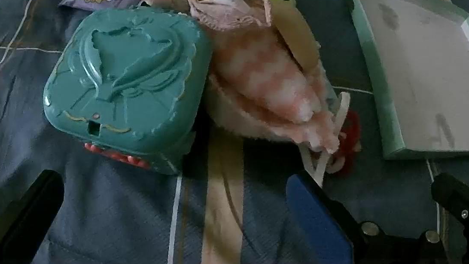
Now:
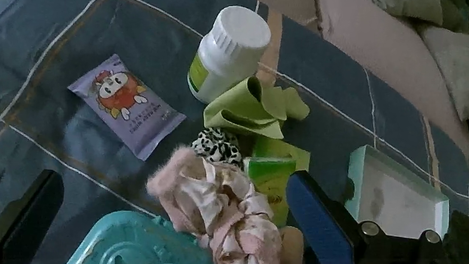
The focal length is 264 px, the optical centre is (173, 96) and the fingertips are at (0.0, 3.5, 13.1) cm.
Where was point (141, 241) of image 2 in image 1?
[114, 17]
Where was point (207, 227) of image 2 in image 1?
out of view
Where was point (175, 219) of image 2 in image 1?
out of view
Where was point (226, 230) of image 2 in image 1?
out of view
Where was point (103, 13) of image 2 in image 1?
out of view
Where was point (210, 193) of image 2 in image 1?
out of view
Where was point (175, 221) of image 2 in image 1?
out of view
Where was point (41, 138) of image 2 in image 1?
[44, 45]
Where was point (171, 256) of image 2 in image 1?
[145, 19]
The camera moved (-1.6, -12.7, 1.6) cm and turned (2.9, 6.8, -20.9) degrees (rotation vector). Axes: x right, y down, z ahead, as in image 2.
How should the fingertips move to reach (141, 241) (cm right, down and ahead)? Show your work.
Same point in image 1: (114, 17)
Lens distortion: too large to triangulate
Depth by eye ≈ 12.5 cm
Right of the camera ≈ -1.7 cm
Down from the camera ≈ 7.7 cm
From the fingertips = (right, down, depth) − fingertips = (-1.7, 7.7, 12.5) − (0.0, 3.5, 13.1) = (-1.7, 4.2, -0.6) cm
Between the fingers? no
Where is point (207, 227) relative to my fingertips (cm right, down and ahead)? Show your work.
Same point in image 1: out of view, so can't triangulate
Depth by eye ≈ 13.1 cm
Right of the camera ≈ 1.9 cm
Down from the camera ≈ 7.2 cm
From the fingertips = (right, down, depth) − fingertips = (1.9, 7.2, 13.1) − (0.0, 3.5, 13.1) = (1.9, 3.7, 0.0) cm
Between the fingers? no
